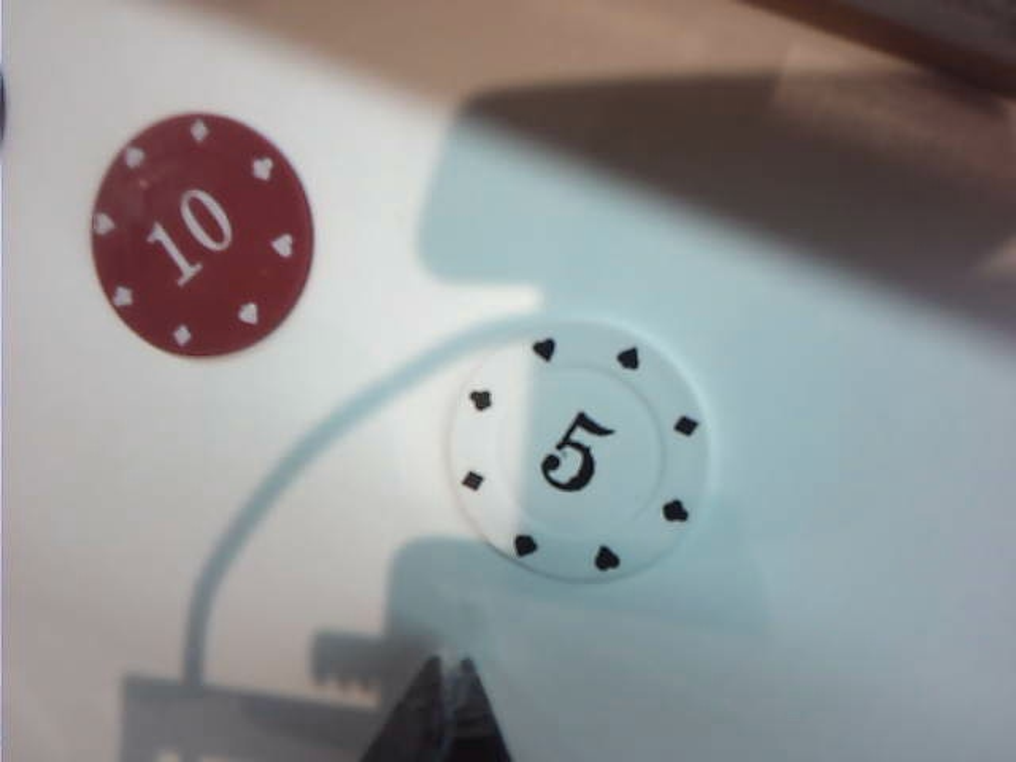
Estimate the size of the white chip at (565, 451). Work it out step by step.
Physical span: about 3.8 cm
Opposite edges: (451, 451), (707, 451)
Span in the image = 707 - 451 = 256 px
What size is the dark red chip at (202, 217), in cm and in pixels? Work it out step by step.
Physical span: about 3.8 cm
Opposite edges: (202, 115), (202, 354)
Span in the image = 354 - 115 = 239 px
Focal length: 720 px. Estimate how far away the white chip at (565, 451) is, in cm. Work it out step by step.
Depth = focal length * physical span / span in the image = 720 * 3.8 / 256 = 10.7 cm
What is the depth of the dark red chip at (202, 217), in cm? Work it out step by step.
Depth = focal length * physical span / span in the image = 720 * 3.8 / 239 = 11.4 cm
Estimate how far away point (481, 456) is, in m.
0.11
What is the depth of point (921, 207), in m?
0.10
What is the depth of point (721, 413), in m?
0.10
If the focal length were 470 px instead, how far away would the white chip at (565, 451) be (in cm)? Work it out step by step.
Depth = focal length * physical span / span in the image = 470 * 3.8 / 256 = 7.0 cm
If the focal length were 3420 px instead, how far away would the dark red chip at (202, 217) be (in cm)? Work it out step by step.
Depth = focal length * physical span / span in the image = 3420 * 3.8 / 239 = 54.4 cm
